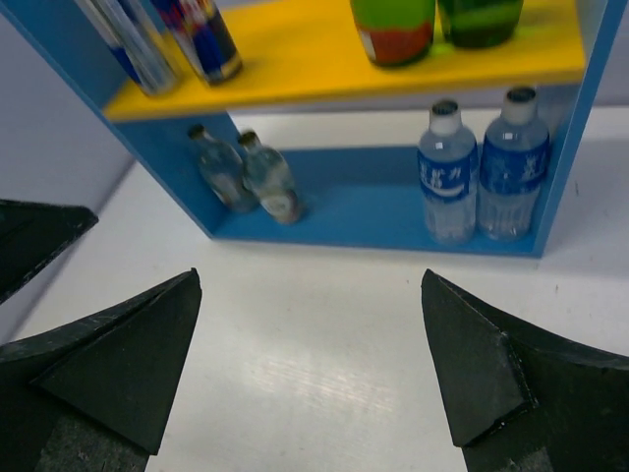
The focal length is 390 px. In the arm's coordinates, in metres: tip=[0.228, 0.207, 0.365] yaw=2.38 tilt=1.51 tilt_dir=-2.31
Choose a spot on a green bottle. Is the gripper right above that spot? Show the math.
Green bottle: pixel (473, 24)
Spot straight below the gripper: (417, 431)
Offset right in the image ≈ 0.112 m
Offset up in the image ≈ 0.241 m
Image right, in the arm's axes = (cos(yaw), sin(yaw)) = (cos(2.38), sin(2.38)) = (-0.724, 0.690)
Image up, in the arm's axes = (-sin(yaw), cos(yaw)) = (-0.690, -0.724)
Move = offset right × image right + offset up × image up = 0.112 × (-0.724, 0.690) + 0.241 × (-0.690, -0.724) = (-0.247, -0.097) m
Target = tip + move = (0.228, 0.207) + (-0.247, -0.097) = (-0.019, 0.110) m
Distance to move = √((-0.247)² + (-0.097)²) = 0.265 m
Lined up (within 0.02 m)? 0.265 ≥ 0.02, so no
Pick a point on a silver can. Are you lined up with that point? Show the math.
Silver can: pixel (123, 24)
Spot straight below the gripper: (417, 431)
Offset right in the image ≈ -0.196 m
Offset up in the image ≈ 0.307 m
Image right, in the arm's axes = (cos(yaw), sin(yaw)) = (cos(2.38), sin(2.38)) = (-0.724, 0.690)
Image up, in the arm's axes = (-sin(yaw), cos(yaw)) = (-0.690, -0.724)
Move = offset right × image right + offset up × image up = -0.196 × (-0.724, 0.690) + 0.307 × (-0.690, -0.724) = (-0.070, -0.358) m
Target = tip + move = (0.228, 0.207) + (-0.070, -0.358) = (0.158, -0.151) m
Distance to move = √((-0.070)² + (-0.358)²) = 0.365 m
Lined up (within 0.02 m)? 0.365 ≥ 0.02, so no
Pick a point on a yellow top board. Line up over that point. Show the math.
Yellow top board: pixel (300, 48)
Spot straight below the gripper: (417, 431)
Offset right in the image ≈ -0.045 m
Offset up in the image ≈ 0.321 m
Image right, in the arm's axes = (cos(yaw), sin(yaw)) = (cos(2.38), sin(2.38)) = (-0.724, 0.690)
Image up, in the arm's axes = (-sin(yaw), cos(yaw)) = (-0.690, -0.724)
Move = offset right × image right + offset up × image up = -0.045 × (-0.724, 0.690) + 0.321 × (-0.690, -0.724) = (-0.189, -0.263) m
Target = tip + move = (0.228, 0.207) + (-0.189, -0.263) = (0.039, -0.056) m
Distance to move = √((-0.189)² + (-0.263)²) = 0.324 m
Already lined up (within 0.02 m)? 0.324 ≥ 0.02, so no
